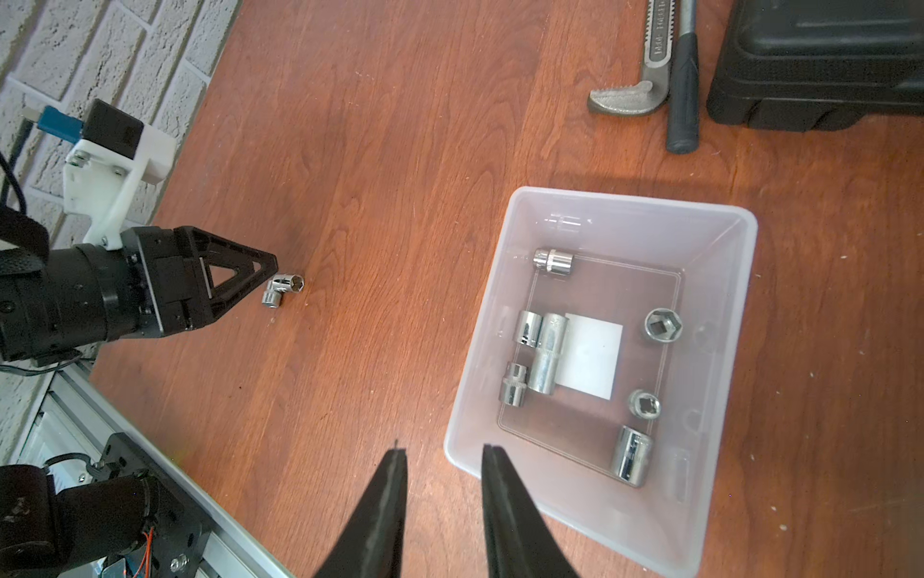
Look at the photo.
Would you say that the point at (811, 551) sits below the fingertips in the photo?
Yes.

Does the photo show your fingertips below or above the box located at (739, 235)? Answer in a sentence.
The fingertips appear below the box located at (739, 235) in the photo.

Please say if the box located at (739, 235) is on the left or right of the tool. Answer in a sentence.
Relative to my fingers, the box located at (739, 235) is on my right.

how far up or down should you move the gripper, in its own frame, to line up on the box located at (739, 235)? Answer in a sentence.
The gripper's vertical error to the box located at (739, 235), expressed in its own frame, is 4.1 cm up.

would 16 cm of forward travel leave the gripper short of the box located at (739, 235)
no

